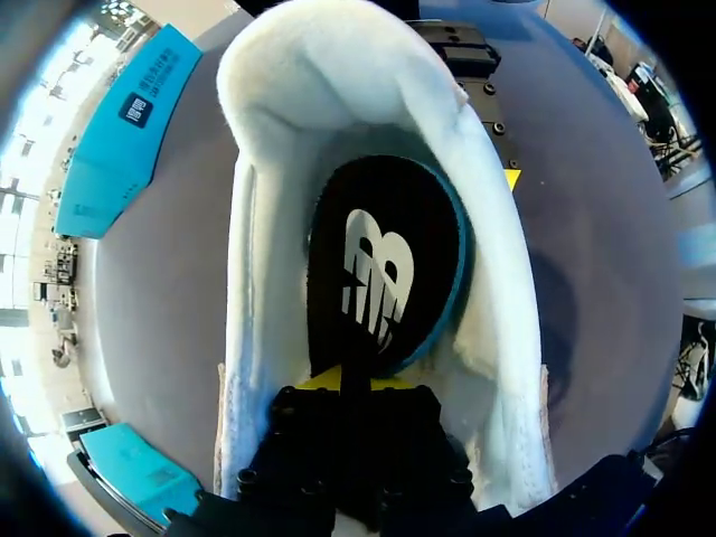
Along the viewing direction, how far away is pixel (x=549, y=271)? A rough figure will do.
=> 11 centimeters, roughly.
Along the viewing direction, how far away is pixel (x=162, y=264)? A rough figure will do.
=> 19 centimeters, roughly.
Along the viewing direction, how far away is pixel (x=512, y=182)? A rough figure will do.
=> 12 centimeters, roughly.
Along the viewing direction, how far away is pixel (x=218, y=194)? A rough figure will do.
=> 17 centimeters, roughly.
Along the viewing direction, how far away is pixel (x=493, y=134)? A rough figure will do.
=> 12 centimeters, roughly.
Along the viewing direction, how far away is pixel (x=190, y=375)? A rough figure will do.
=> 17 centimeters, roughly.
